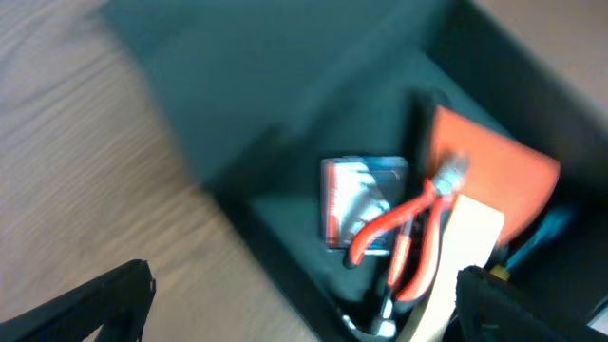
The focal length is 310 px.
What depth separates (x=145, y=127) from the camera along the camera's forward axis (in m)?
0.276

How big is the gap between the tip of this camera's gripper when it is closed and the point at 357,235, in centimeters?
12.1

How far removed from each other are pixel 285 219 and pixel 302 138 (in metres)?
0.069

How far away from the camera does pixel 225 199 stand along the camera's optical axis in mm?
259

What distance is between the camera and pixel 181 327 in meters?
0.247

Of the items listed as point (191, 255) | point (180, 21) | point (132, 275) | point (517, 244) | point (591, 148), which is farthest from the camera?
point (180, 21)

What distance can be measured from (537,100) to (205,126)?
246 millimetres

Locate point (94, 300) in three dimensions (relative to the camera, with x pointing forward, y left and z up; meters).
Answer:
(0.070, 0.049, -0.030)

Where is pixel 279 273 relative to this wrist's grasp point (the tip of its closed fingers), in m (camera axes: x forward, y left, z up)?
(0.146, 0.020, -0.046)

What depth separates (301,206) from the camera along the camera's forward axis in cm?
25.2

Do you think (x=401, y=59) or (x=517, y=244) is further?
(x=401, y=59)

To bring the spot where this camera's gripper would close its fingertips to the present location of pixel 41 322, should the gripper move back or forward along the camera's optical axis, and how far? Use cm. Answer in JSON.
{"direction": "back", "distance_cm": 3.7}

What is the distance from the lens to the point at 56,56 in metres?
0.295

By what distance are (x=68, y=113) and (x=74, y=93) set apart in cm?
2.0

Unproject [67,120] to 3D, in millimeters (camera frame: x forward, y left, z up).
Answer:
(284, 222, 48)

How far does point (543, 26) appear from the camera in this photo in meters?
0.256

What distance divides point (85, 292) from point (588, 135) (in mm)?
247

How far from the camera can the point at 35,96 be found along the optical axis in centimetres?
29.1

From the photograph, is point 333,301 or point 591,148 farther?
point 333,301

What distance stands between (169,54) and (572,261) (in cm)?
34.4

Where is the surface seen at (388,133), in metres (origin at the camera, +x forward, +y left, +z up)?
(0.254, -0.067, 0.031)

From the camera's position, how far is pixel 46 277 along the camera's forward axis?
0.263 metres

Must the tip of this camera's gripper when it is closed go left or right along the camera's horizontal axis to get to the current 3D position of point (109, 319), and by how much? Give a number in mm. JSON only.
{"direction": "left", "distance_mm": 49}

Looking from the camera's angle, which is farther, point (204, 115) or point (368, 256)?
point (204, 115)

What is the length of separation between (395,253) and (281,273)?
89 mm

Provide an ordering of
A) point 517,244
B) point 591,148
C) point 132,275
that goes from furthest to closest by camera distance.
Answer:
point 517,244 > point 591,148 > point 132,275

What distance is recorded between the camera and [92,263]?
26.1 cm
